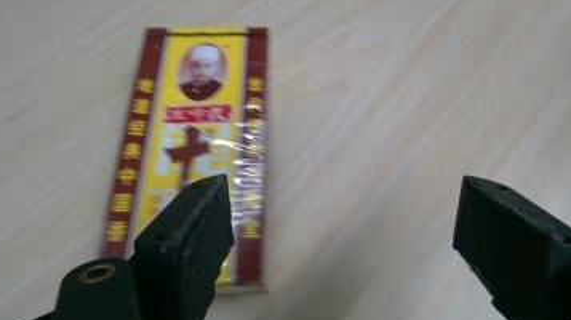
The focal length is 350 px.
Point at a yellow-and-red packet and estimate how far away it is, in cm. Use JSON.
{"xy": [194, 138], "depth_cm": 14.1}
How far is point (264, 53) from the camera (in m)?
0.16
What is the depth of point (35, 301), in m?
0.14
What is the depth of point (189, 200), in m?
0.08
